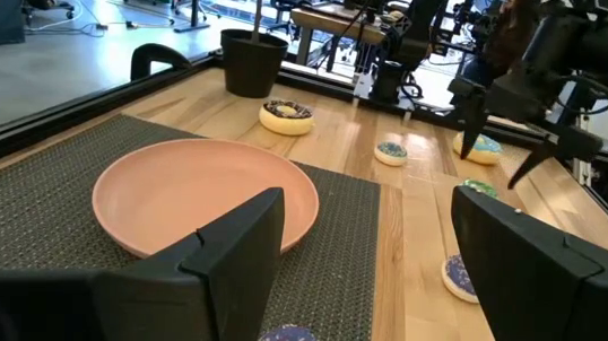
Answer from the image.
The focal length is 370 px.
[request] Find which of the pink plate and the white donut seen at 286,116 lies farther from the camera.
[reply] the white donut
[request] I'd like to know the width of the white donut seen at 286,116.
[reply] 7.9 cm
